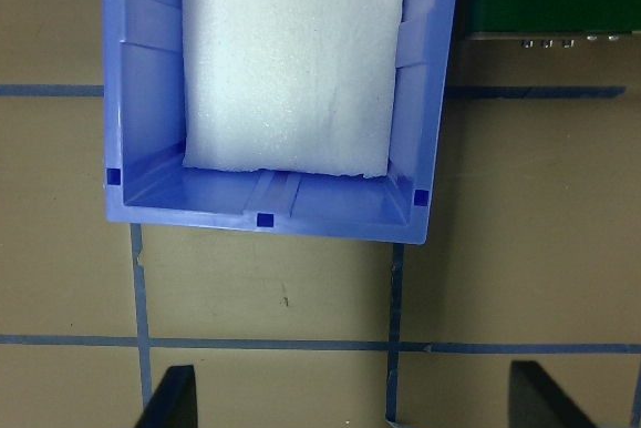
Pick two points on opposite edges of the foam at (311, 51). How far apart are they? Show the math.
Physical span: about 15.9 cm
Endpoints: (184, 51), (394, 51)
Span in pixels = 394 - 184 = 210 px
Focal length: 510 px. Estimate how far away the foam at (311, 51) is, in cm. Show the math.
Depth = focal length * physical span / span in pixels = 510 * 15.9 / 210 = 38.6 cm
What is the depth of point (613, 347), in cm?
48.4
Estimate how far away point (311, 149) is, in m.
0.407
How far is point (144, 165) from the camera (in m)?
0.346
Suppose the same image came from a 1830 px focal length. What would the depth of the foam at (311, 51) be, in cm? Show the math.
Depth = focal length * physical span / span in pixels = 1830 * 15.9 / 210 = 138.6 cm
